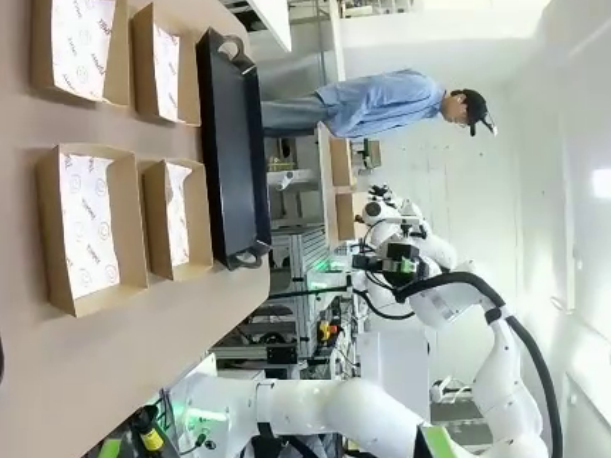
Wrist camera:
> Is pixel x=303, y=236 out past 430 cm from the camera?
No.
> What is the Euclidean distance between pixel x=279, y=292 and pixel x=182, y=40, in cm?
It's about 187.6 cm.
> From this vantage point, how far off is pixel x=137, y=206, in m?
Looks like 0.507 m.
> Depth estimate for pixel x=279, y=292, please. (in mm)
About 2497 mm from the camera.
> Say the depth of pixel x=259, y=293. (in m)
Around 1.021 m.
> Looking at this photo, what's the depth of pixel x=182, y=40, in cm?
Its depth is about 71.6 cm.
